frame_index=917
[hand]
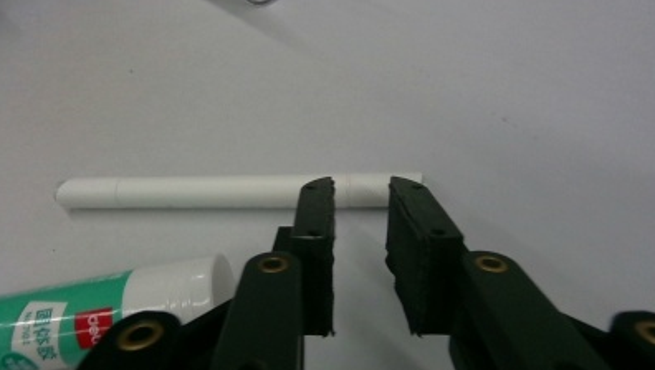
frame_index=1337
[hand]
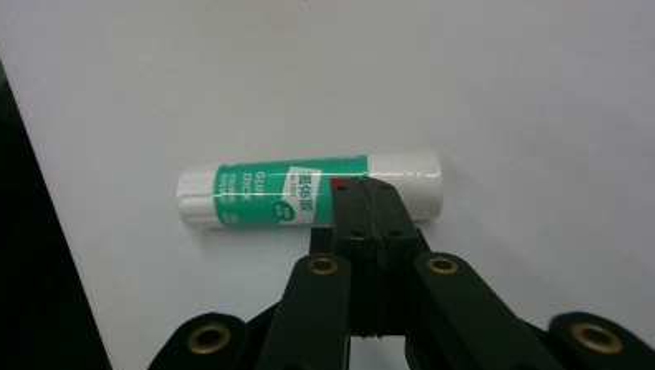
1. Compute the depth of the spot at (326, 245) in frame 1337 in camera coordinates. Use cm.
Its depth is about 8.5 cm.
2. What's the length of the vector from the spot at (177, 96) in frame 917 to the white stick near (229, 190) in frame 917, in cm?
My estimate is 7.3 cm.
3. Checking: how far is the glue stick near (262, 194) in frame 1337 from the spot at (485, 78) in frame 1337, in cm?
Estimated: 12.1 cm.
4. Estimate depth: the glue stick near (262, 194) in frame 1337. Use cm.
Depth: 12.9 cm.
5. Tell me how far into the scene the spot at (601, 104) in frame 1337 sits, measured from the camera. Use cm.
Maybe 15.6 cm.
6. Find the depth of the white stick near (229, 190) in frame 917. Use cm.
It's 14.1 cm away.
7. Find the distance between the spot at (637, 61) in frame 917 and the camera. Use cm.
It's 16.9 cm away.
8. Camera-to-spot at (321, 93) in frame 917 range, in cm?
17.5 cm.
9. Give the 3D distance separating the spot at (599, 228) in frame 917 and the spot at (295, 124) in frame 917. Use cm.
12.6 cm
